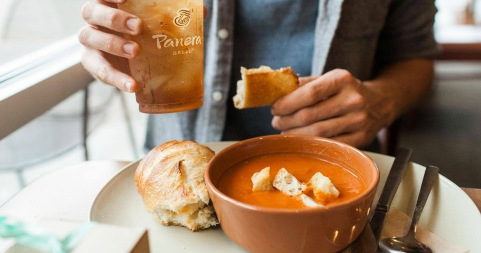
In terms of depth, which comes first from the camera: the toasted bread crust or the bread roll at 177,185? the bread roll
Depth estimate for the spot at 262,146, please. Report lengths in centimetres. A rough figure will do. 56 cm
Give the 3D distance separating the toasted bread crust at 263,86 and the crouton at 288,183. Report lengths in centimetres. A rough figure will do. 14 cm
Is the distance from the camera to the crouton at 288,183 greater than the distance to the spot at 335,128? Yes or no? no
